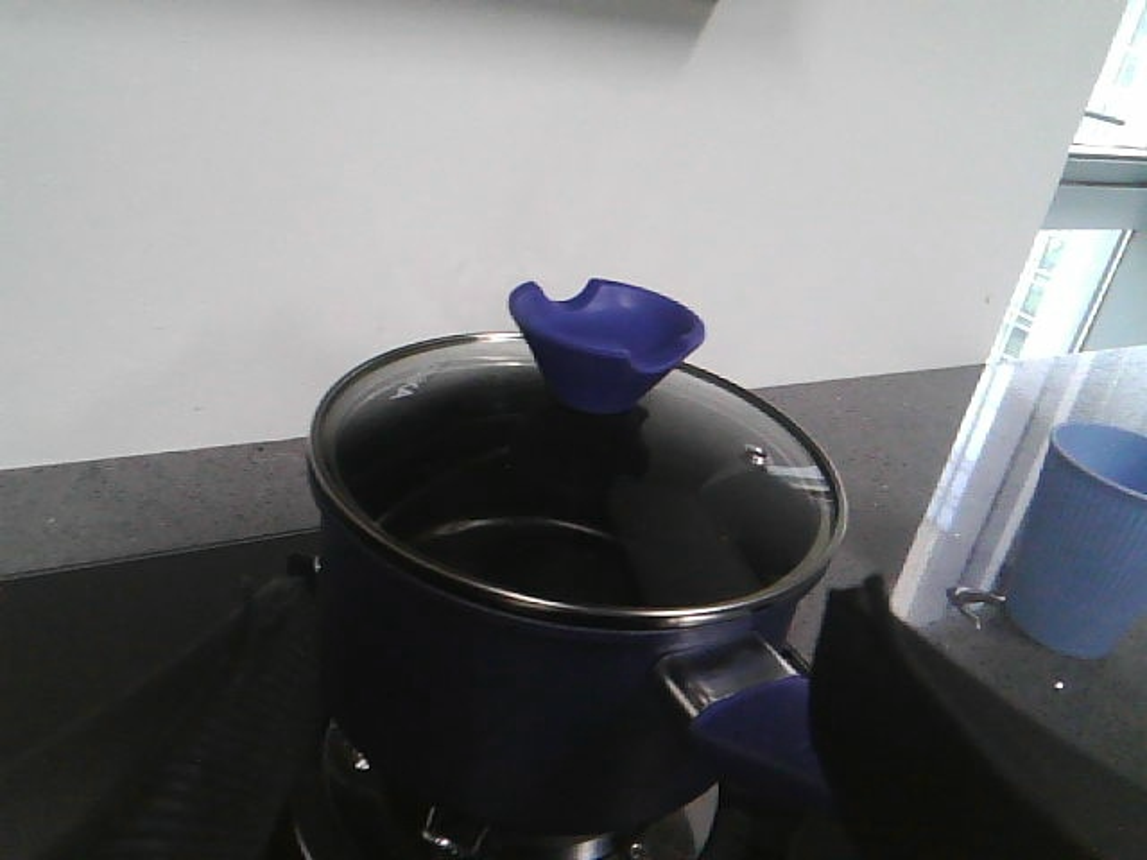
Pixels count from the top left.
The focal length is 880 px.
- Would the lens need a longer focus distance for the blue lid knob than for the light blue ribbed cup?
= no
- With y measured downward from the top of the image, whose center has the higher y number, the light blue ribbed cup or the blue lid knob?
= the light blue ribbed cup
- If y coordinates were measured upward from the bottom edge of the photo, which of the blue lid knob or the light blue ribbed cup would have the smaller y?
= the light blue ribbed cup
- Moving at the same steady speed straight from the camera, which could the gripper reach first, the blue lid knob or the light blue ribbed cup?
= the blue lid knob
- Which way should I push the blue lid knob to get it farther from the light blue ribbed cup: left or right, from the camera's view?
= left
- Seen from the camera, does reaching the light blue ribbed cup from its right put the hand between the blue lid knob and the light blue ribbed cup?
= no
